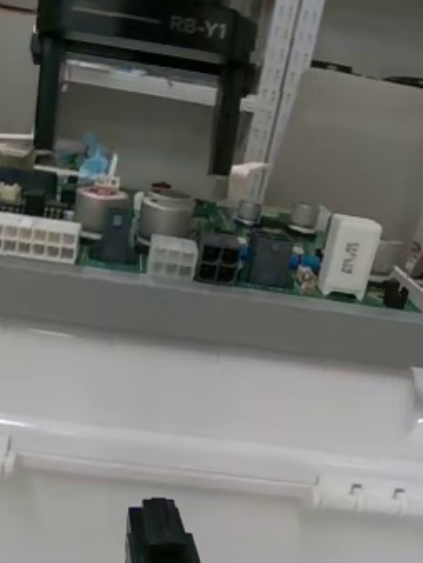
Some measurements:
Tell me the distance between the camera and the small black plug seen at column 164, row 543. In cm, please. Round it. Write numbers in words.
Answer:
Twelve centimetres
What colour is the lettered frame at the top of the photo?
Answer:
Black
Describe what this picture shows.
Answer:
A circuit board with connectors, capacitors and other components sits above a smooth white surface, with a black frame marked RB-Y1 behind it and a black object at the bottom edge.
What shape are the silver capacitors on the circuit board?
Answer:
Cylindrical
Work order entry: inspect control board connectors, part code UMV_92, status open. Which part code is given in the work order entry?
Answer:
UMV_92
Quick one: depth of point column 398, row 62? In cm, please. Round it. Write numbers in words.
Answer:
Three hundred thirteen centimetres
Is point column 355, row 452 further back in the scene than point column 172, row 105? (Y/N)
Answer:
N
